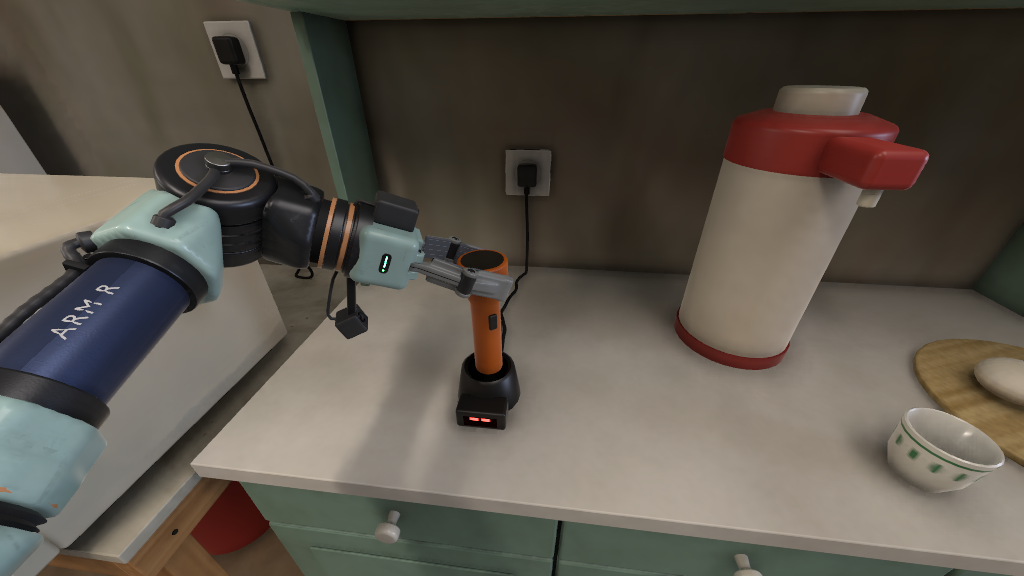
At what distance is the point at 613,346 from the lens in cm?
55.9

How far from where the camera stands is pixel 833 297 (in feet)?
2.215

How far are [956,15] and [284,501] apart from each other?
3.663ft

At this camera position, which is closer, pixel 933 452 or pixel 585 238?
pixel 933 452

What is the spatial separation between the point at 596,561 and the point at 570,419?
7.02 inches

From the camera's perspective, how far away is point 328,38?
54.7 cm

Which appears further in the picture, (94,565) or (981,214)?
(981,214)

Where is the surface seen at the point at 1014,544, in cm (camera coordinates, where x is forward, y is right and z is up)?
(32.7, 45.4, -23.2)

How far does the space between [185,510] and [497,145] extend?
66.7 cm

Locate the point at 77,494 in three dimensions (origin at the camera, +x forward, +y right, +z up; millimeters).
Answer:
(341, -411, -195)

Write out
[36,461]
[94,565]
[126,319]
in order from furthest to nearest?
[94,565] → [126,319] → [36,461]

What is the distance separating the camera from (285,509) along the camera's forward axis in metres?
0.470

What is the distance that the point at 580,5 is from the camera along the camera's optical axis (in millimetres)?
451

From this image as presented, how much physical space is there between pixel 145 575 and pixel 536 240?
0.695m

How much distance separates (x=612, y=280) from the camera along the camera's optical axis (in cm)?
73.2

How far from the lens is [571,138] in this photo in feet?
2.106

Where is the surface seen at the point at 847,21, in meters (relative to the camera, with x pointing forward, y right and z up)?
(0.519, 0.482, 0.383)

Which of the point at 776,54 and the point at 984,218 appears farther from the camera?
the point at 984,218

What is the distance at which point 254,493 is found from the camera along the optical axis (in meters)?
0.457

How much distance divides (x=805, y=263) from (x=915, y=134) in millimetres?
399

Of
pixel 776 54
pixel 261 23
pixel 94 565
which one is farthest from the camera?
pixel 261 23

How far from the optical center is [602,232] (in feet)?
2.382

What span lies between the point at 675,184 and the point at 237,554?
49.70 inches
